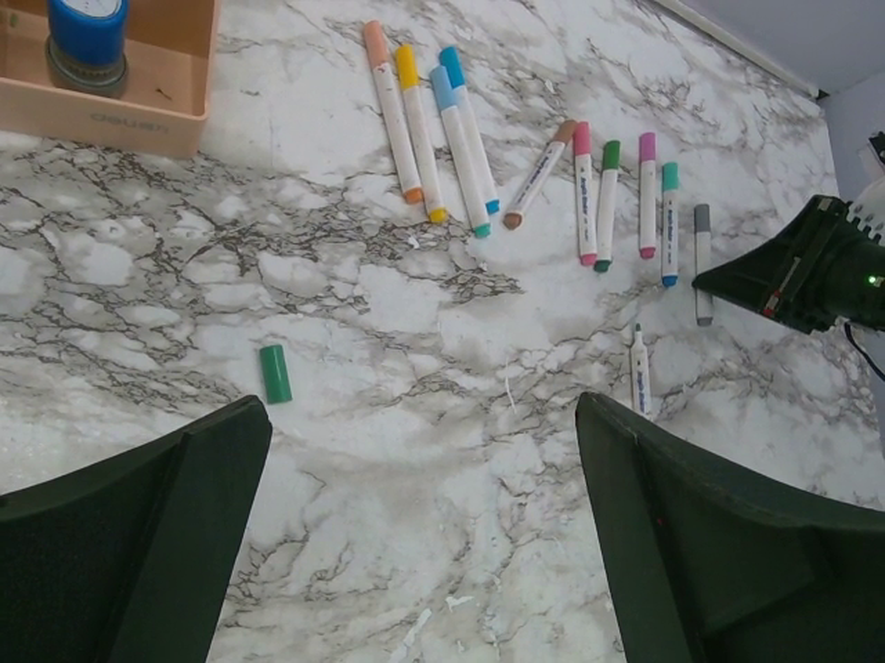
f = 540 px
How far would the fingers have to move in a straight line to touch the capless pen? (Unit: centimetres) Roughly is fine. Leave out the unit.
33
What is the forward (approach-axis) distance from the jaw tips to the loose green pen cap? (Unit: centimetres) Roughly is fine. Leave out the unit.
9
Looking down the gripper's axis, how far ahead of the tips is the blue-topped stamp? (Unit: centimetres) Roughly is fine. Leave out the unit.
15
Is the loose green pen cap on the gripper's right or left side?
left
How much do the fingers need to go left or right to get in line with the blue-topped stamp? (Unit: centimetres) Roughly is fine. Leave out the unit. Positive means left.
14
